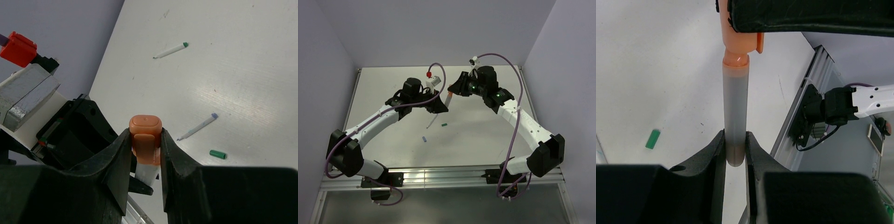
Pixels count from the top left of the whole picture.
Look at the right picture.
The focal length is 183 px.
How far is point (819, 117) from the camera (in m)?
0.484
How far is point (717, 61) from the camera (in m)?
0.397
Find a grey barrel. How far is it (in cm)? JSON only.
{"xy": [734, 107], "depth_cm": 10.5}
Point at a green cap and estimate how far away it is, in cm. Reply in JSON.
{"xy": [652, 139], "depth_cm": 29.8}
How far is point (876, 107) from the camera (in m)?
0.371
